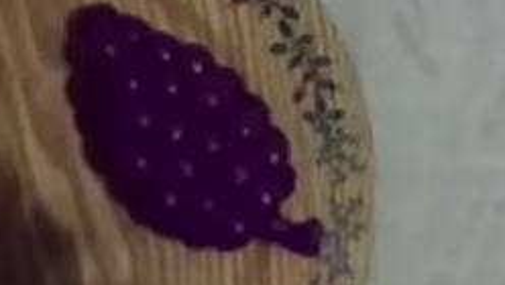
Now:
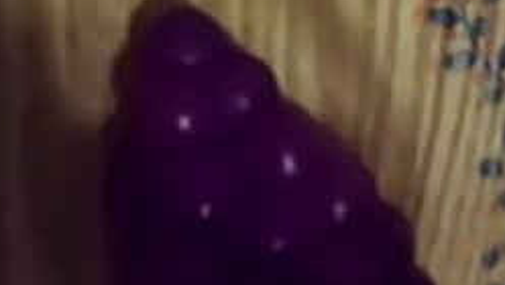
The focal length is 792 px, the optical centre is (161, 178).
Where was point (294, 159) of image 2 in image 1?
[170, 54]
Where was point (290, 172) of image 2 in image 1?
[168, 70]
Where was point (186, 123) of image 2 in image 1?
[108, 61]
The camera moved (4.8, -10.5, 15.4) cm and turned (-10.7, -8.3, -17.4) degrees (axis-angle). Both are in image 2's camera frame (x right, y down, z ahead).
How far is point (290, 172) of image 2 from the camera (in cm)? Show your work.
In image 1: (168, 70)
Lens distortion: small
Without the rotation = (168, 70) rotated by (10.7, 8.3, 17.4) degrees = (342, -62)
Shift in y = -62 - 172 = -234 px
Pixels from centre = -62 - 178 = -240 px
Depth = (focal length · move down - pixels from centre · move ahead) / shift = (792 · (-10.5) - (-240) · 15.4) / (-234) = (-8316 - (-3696)) / (-234) = -4620 / (-234) = 19.7 cm
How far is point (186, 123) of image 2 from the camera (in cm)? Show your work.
In image 1: (108, 61)
Lens distortion: small
Without the rotation = (108, 61) rotated by (10.7, 8.3, 17.4) degrees = (284, -88)
Shift in y = -88 - 123 = -211 px
Pixels from centre = -88 - 178 = -266 px
Depth = (focal length · move down - pixels from centre · move ahead) / shift = (792 · (-10.5) - (-266) · 15.4) / (-211) = (-8316 - (-4096.4)) / (-211) = -4219.6 / (-211) = 20.0 cm
